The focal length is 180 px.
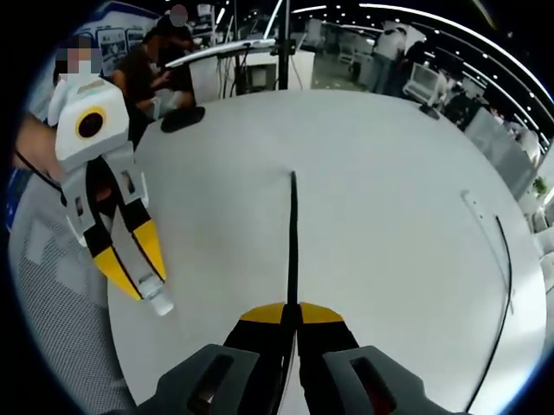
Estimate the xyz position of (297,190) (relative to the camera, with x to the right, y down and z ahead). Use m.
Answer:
(0.014, -0.028, 0.212)

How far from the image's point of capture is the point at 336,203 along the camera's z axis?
0.203 meters

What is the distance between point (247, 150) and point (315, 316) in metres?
0.235

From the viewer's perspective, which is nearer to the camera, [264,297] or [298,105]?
[264,297]

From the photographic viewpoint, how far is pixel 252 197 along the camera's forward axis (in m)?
0.204

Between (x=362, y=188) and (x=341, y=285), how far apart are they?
0.127m

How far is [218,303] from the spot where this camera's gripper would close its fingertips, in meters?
0.065

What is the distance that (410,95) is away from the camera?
66.31 inches

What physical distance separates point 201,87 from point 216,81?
154mm

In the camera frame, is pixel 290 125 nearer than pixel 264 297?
No

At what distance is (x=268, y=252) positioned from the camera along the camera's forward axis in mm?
168

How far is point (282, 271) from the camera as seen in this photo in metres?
0.158

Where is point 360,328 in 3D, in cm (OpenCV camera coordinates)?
(6.6, 9.9, 12.9)

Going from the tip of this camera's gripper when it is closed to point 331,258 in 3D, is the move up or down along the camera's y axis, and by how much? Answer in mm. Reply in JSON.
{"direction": "up", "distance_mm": 21}

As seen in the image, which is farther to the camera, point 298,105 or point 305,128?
point 298,105

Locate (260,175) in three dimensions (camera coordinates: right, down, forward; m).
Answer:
(-0.030, -0.048, 0.223)

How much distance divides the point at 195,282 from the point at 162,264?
0.039 meters

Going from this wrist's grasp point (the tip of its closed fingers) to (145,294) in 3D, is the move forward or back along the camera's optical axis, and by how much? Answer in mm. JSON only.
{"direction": "back", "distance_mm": 26}

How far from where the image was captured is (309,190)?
8.37 inches

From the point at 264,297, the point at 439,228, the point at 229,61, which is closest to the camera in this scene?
the point at 264,297

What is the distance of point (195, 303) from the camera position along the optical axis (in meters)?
0.136

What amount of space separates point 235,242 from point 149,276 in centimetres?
8.9

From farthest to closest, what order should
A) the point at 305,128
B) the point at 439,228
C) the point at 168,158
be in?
the point at 305,128, the point at 168,158, the point at 439,228

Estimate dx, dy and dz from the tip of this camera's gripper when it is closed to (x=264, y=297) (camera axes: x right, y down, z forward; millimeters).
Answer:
(-22, 9, 19)

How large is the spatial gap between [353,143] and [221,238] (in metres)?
0.250

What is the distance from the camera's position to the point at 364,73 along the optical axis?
2519mm

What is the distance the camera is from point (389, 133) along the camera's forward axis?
31.7 centimetres
